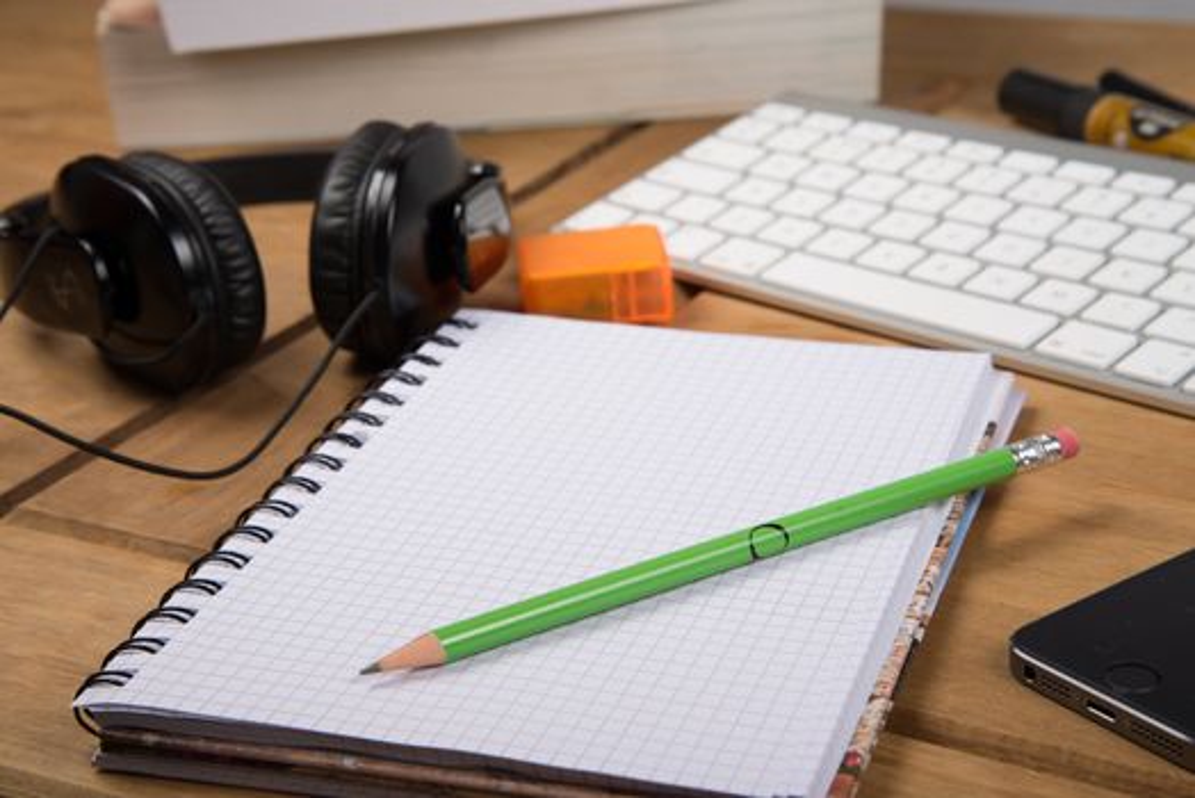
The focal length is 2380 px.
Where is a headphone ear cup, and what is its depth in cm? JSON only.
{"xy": [343, 226], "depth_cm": 68.1}
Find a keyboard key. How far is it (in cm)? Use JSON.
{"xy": [913, 302], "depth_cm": 71.2}
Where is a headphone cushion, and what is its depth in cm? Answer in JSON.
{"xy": [226, 249], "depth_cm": 68.2}
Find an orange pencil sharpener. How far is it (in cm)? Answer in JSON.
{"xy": [598, 274], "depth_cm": 72.2}
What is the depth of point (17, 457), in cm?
69.0
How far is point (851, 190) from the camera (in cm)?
78.2
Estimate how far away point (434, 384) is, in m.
0.68
